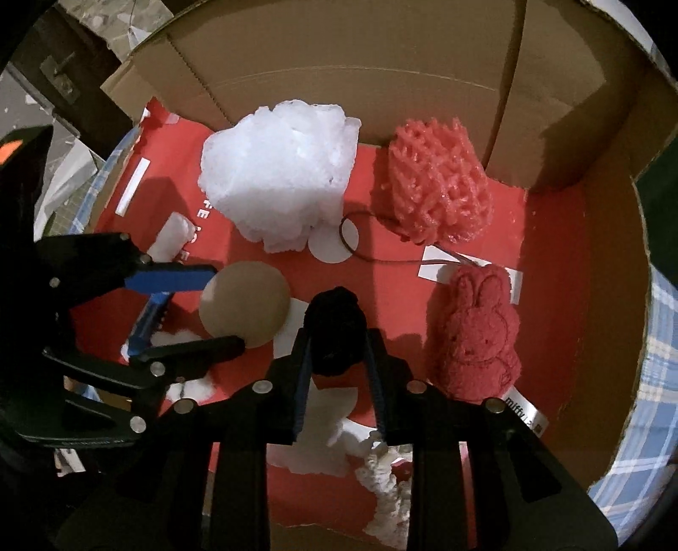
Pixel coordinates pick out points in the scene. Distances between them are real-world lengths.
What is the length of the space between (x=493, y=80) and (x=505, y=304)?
107mm

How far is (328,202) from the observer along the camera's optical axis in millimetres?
129

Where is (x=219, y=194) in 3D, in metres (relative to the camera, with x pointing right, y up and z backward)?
(-0.062, 0.040, -0.124)

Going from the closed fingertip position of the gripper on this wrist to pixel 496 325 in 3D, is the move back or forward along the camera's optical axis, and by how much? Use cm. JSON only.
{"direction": "back", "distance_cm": 3.2}

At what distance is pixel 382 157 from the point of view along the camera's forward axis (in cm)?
16.8

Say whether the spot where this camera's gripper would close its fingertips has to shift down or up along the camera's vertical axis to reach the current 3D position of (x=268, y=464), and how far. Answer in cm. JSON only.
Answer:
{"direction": "down", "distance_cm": 8.4}

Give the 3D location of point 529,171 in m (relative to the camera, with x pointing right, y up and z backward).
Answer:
(0.121, 0.062, -0.123)

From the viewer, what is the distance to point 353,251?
156 millimetres

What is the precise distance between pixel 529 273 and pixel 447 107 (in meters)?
0.11

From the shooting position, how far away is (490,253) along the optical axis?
0.449ft

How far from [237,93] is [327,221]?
12.8cm

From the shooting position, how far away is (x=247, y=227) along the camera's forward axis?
13.6cm

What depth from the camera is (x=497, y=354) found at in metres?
0.09

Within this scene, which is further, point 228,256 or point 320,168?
point 228,256

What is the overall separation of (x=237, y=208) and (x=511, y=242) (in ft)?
0.53

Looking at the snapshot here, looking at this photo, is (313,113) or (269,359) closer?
(313,113)

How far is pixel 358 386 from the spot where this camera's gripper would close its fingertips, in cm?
2.9

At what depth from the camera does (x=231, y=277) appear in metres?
0.15

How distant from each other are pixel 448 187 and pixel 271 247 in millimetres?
102

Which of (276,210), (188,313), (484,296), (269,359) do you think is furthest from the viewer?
(188,313)

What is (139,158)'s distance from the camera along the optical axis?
0.18m

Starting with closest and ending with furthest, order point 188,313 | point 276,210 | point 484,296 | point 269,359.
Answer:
point 484,296, point 276,210, point 269,359, point 188,313

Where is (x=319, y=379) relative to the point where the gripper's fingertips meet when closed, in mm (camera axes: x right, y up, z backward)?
(-11, -25, -8)

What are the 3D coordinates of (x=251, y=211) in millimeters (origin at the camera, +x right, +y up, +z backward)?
(-44, 30, -127)

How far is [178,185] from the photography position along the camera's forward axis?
0.660 ft

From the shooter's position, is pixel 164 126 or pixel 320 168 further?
pixel 164 126

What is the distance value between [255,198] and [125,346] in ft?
0.55
